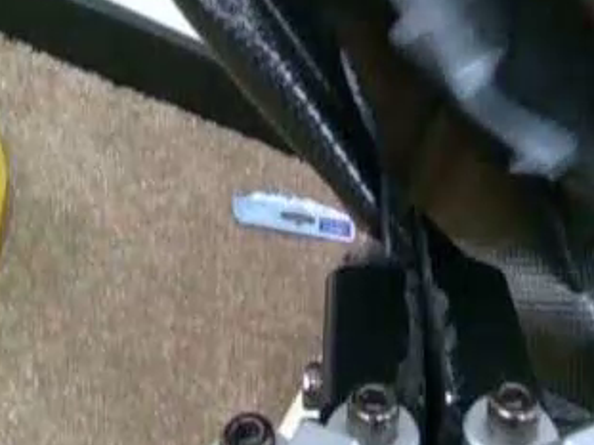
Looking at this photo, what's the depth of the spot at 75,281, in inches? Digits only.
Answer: 15.9
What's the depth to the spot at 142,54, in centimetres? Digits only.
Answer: 47.3
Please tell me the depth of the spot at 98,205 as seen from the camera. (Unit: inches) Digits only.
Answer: 17.2
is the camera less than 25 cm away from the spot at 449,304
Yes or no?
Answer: yes
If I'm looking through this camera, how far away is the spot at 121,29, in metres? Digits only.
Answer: 0.461
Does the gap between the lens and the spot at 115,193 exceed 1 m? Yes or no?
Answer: no
